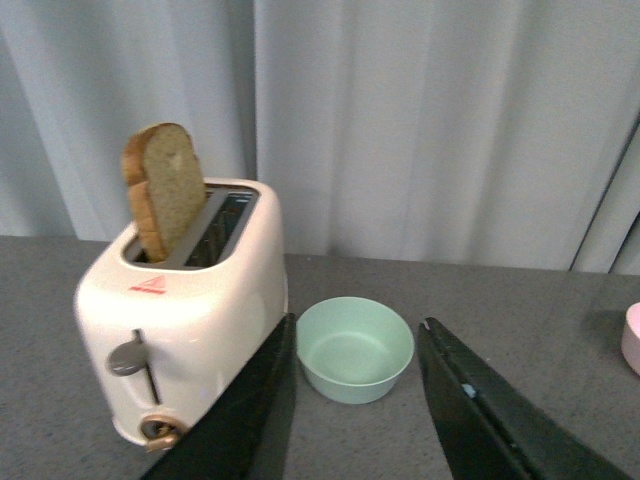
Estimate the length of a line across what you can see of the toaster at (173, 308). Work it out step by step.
Actual size: about 22.9 cm
Endpoints: (104, 394), (270, 189)
Apparent size = sqrt((270 - 104)^2 + (394 - 189)^2) = 264 px
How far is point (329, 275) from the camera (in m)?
0.572
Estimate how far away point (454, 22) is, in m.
0.423
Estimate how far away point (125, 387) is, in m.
0.287
